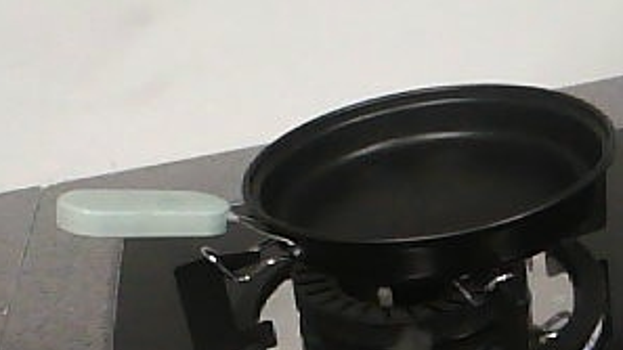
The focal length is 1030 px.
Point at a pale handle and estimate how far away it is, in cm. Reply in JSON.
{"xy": [87, 212], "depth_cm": 37.0}
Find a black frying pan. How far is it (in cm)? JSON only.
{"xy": [460, 181], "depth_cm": 49.2}
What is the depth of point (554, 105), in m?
0.49
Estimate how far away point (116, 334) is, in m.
0.53
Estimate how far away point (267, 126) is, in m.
0.73
